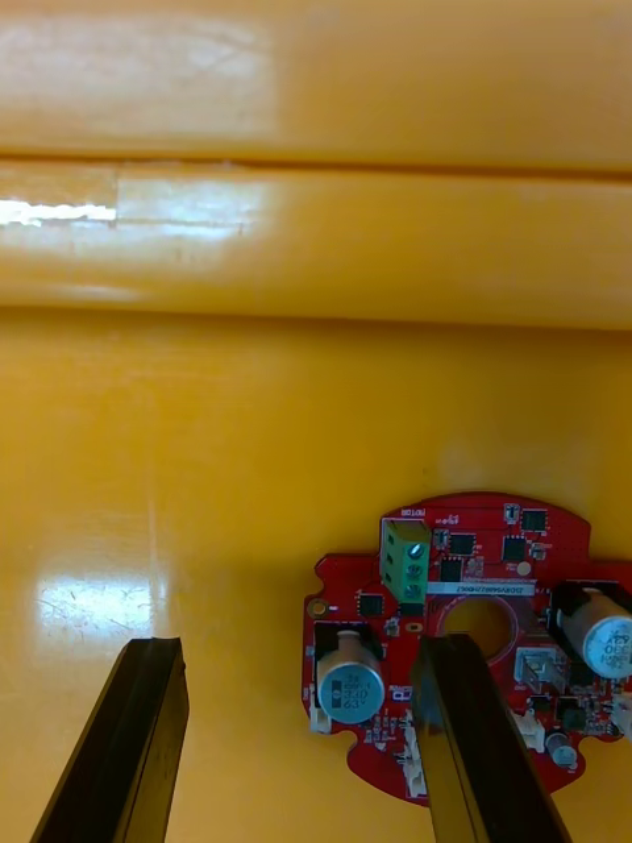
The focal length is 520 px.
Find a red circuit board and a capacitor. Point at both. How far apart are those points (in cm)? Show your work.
Red circuit board: pixel (560, 545), depth ≈ 13.2 cm
Capacitor: pixel (349, 682), depth ≈ 12.1 cm
Gap in the image plane ≈ 6.2 cm
Depth gap = 13.2 − 12.1 = 1.1 cm
Straight-line distance = √(gap in the image plane² + depth gap²) = √(6.2² + 1.1²) = 6.3 cm
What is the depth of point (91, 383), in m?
0.13
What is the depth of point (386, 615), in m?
0.14
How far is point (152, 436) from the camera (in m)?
0.13
